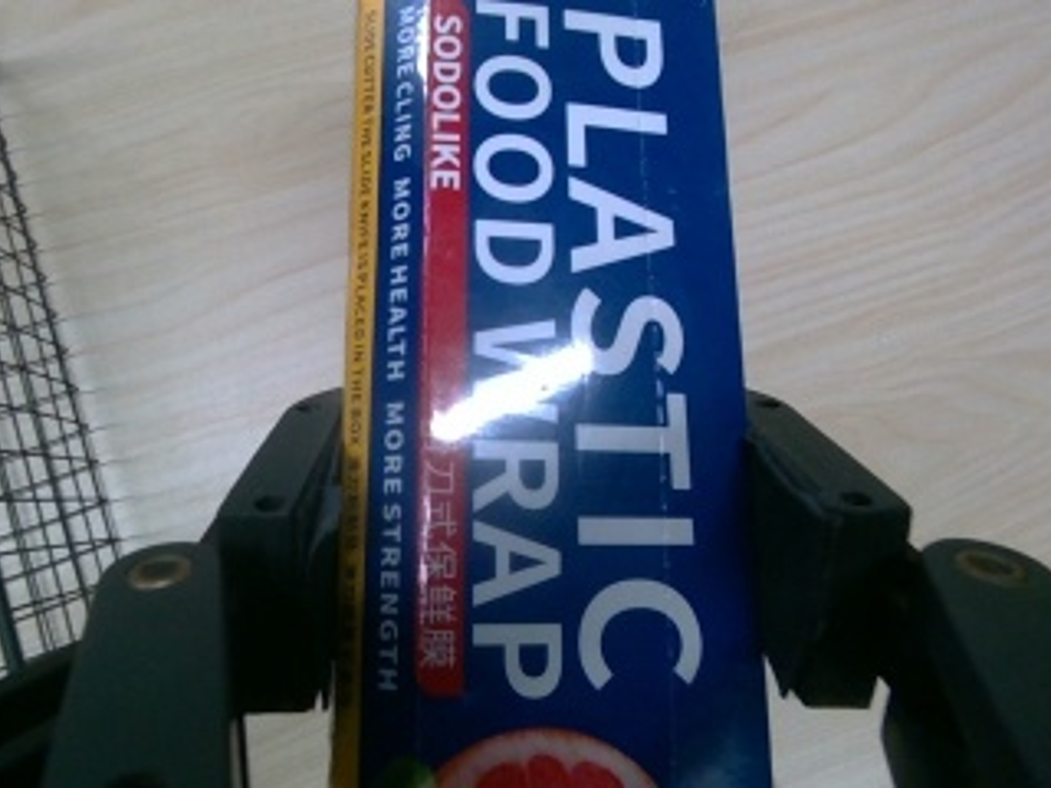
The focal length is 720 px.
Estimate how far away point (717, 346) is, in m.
0.093
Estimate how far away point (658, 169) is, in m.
0.098
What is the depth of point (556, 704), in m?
0.079
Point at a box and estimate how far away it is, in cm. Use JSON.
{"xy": [553, 664], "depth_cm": 8.0}
